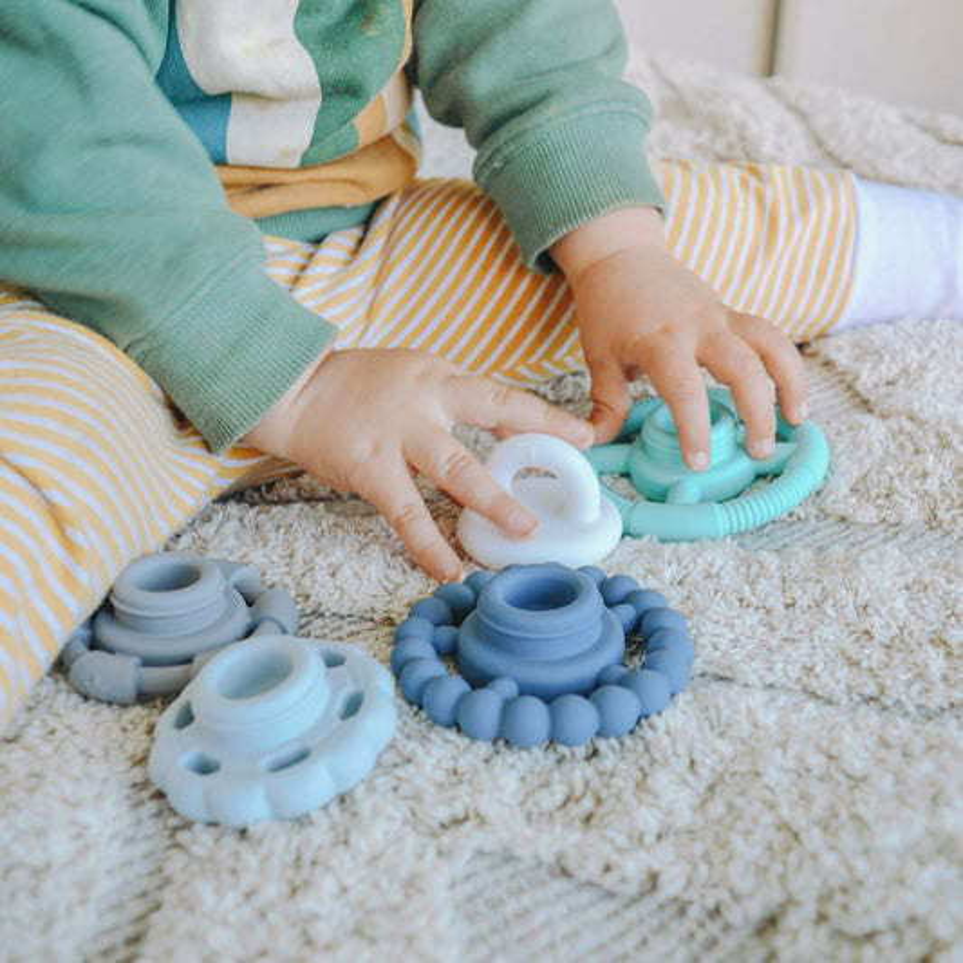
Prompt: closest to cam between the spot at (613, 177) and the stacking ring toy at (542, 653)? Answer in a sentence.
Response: The stacking ring toy at (542, 653) is in front.

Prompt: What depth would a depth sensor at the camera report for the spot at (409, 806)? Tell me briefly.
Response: Roughly 20.0 inches from the viewpoint.

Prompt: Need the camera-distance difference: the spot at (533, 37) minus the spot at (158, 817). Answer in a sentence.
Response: It's 10.3 inches farther away.

